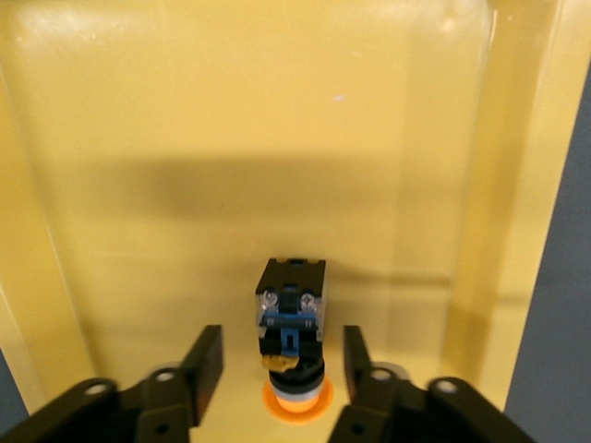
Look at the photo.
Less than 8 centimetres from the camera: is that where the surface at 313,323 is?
No
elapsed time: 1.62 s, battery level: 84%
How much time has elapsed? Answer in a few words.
1.62 s
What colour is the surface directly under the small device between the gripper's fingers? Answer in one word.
Yellow
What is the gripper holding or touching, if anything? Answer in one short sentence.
The gripper doesn't appear to be holding anything, as its fingers are open.
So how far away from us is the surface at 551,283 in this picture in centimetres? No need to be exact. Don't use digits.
Eighteen centimetres
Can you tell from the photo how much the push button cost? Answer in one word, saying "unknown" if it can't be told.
Unknown
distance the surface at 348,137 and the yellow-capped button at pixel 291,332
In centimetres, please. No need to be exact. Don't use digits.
Nine centimetres
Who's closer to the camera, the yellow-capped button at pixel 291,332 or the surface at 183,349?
The yellow-capped button at pixel 291,332
